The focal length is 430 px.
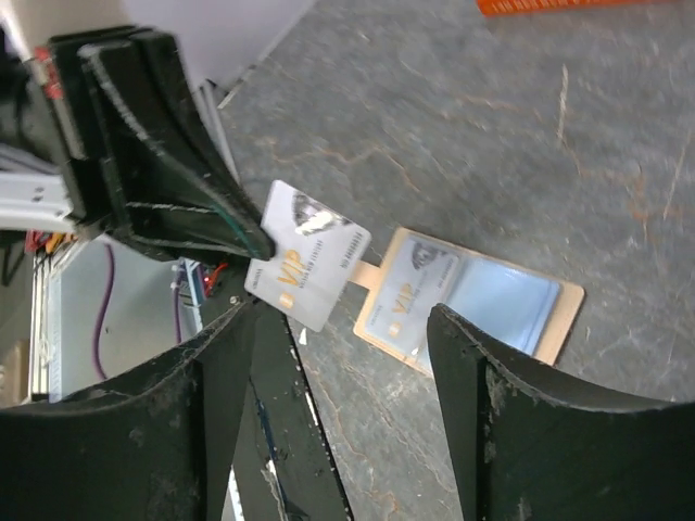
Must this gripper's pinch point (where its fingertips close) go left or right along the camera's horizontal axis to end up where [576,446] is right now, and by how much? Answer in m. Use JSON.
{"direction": "right", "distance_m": 0.033}

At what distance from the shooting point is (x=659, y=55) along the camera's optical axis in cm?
29.6

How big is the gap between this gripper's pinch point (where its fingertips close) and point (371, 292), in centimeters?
23.4

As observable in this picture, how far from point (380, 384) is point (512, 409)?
0.289m

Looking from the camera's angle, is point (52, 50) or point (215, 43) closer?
point (52, 50)

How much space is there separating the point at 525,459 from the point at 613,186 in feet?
0.923

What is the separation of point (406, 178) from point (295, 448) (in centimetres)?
26.9

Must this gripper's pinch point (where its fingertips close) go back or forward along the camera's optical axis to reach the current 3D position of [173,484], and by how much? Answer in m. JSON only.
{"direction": "back", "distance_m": 0.070}

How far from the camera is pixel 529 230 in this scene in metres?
0.318

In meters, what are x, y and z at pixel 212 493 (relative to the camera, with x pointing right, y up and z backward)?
(-0.033, -0.057, -0.103)

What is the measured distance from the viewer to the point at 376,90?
44.9cm

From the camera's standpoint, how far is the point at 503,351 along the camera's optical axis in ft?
0.323

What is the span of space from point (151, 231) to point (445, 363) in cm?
18.1

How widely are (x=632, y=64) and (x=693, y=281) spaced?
163 millimetres

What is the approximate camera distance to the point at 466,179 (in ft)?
1.178

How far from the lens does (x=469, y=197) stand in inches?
13.92

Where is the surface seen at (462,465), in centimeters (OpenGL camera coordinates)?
(3.0, -5.3, -11.0)

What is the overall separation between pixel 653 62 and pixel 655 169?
0.270 feet

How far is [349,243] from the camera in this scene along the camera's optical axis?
0.213 meters

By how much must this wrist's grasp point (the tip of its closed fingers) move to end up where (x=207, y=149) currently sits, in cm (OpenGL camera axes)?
(-6.9, 7.6, -6.9)

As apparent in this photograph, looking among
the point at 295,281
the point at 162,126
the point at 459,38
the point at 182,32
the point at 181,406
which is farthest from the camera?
the point at 182,32

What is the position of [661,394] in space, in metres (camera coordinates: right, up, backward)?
(0.186, -0.078, -0.248)

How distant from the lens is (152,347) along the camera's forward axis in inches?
22.16

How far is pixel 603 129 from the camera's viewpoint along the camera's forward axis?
1.000 feet

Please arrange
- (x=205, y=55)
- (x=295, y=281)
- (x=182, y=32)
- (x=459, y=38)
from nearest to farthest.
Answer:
1. (x=295, y=281)
2. (x=459, y=38)
3. (x=182, y=32)
4. (x=205, y=55)

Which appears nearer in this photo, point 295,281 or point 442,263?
point 295,281
